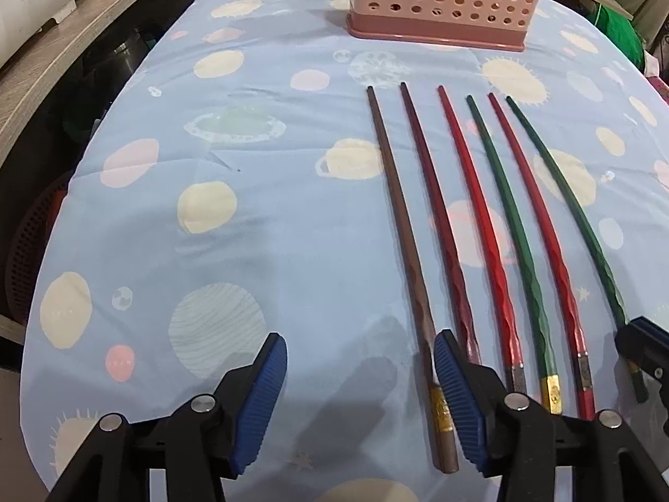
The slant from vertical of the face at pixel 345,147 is 90 degrees.
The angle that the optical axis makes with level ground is 63 degrees.
